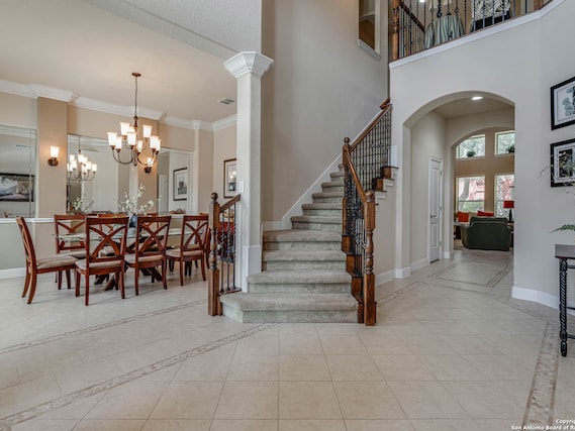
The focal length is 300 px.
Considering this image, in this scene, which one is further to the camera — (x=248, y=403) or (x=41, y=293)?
(x=41, y=293)

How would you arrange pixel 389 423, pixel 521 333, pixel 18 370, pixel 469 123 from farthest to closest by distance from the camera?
1. pixel 469 123
2. pixel 521 333
3. pixel 18 370
4. pixel 389 423

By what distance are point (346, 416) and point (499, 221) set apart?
836 cm

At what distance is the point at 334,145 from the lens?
5.23 m

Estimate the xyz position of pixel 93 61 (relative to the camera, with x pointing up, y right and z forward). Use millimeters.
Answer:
(2055, -2583, 3939)

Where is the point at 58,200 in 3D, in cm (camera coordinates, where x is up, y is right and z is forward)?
(26, -389, 500)

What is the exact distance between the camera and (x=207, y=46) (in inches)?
120

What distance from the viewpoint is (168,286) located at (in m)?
4.31

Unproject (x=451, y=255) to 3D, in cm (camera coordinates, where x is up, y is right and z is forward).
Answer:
(-92, 370, 708)

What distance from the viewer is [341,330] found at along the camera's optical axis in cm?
287

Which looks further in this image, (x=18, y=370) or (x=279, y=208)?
(x=279, y=208)

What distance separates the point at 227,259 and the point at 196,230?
1.31 metres

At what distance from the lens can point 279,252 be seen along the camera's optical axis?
3608 millimetres

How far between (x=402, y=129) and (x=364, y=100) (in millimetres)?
1371

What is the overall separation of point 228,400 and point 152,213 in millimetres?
5158

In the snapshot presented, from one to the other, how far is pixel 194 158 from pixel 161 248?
3.30m

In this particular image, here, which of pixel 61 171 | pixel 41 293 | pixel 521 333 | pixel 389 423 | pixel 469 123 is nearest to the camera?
pixel 389 423

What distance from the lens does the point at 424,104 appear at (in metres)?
4.71

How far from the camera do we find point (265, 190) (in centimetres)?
413

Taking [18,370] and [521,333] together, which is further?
[521,333]

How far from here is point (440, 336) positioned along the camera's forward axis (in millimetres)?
2766

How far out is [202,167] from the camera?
6.94m

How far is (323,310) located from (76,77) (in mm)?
4789
